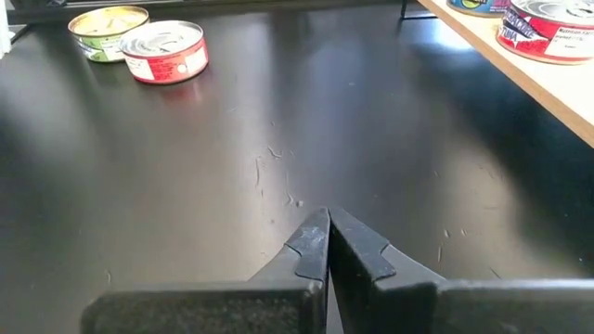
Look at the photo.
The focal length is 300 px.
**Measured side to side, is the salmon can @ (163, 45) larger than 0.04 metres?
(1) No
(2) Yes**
(2) Yes

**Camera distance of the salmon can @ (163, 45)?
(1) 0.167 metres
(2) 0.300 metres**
(2) 0.300 metres

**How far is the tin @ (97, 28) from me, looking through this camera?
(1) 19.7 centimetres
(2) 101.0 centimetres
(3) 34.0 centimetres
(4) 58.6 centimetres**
(3) 34.0 centimetres

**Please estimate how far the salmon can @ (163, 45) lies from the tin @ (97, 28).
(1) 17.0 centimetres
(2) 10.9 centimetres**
(2) 10.9 centimetres

